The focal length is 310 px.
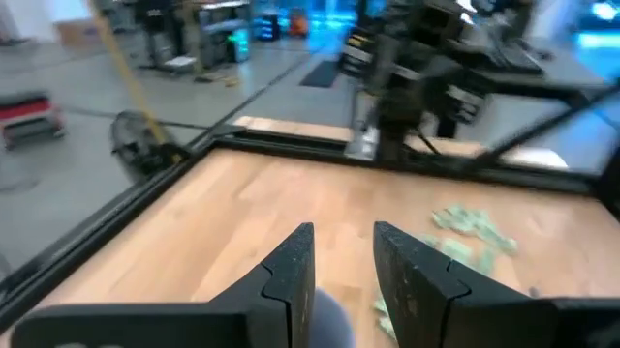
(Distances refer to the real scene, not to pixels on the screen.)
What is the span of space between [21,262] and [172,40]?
3.854 m

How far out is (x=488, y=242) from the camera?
44.0 centimetres

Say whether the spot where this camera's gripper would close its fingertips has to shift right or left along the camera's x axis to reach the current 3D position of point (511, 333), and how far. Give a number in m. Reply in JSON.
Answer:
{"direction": "right", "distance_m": 0.018}

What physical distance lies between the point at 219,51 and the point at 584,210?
5.137 meters

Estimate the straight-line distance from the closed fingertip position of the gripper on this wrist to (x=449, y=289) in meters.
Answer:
0.051

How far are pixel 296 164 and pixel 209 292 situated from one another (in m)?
0.319

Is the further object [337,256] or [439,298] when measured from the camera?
[337,256]

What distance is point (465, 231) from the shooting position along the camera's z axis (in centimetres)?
45.7

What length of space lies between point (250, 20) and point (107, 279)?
18.892 ft

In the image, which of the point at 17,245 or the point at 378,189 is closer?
the point at 378,189

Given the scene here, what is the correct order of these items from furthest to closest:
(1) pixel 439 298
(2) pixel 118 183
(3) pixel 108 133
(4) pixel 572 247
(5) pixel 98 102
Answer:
(5) pixel 98 102, (3) pixel 108 133, (2) pixel 118 183, (4) pixel 572 247, (1) pixel 439 298

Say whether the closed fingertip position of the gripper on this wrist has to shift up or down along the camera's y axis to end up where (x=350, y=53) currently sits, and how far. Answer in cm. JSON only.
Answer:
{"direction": "up", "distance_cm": 17.4}

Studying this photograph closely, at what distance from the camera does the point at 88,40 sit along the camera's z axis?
5.248 metres

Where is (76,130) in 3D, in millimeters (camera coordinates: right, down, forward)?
(-2184, -430, 2865)

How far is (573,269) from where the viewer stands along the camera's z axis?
1.322 feet

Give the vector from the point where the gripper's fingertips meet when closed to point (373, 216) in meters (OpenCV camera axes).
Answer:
(0.085, 0.041, 0.382)

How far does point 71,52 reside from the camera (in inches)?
207.42

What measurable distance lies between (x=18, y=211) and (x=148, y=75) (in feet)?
10.305

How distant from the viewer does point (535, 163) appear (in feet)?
2.045

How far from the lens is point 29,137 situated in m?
2.627

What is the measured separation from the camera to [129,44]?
5.178 meters

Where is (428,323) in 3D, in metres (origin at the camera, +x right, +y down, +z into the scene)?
(0.025, 0.032, 0.068)

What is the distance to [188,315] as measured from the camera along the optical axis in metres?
0.035

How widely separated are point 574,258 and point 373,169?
0.329 metres

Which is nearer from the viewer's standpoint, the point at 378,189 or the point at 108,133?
the point at 378,189

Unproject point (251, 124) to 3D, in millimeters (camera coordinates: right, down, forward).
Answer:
(-152, -132, 778)

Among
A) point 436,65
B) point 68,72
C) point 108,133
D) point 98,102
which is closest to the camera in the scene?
point 436,65
